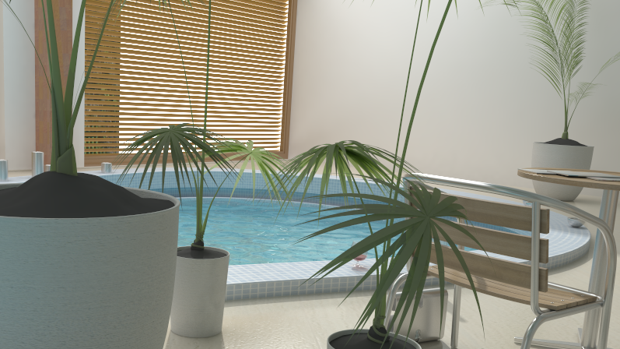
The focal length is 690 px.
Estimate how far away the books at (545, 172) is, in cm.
274.3
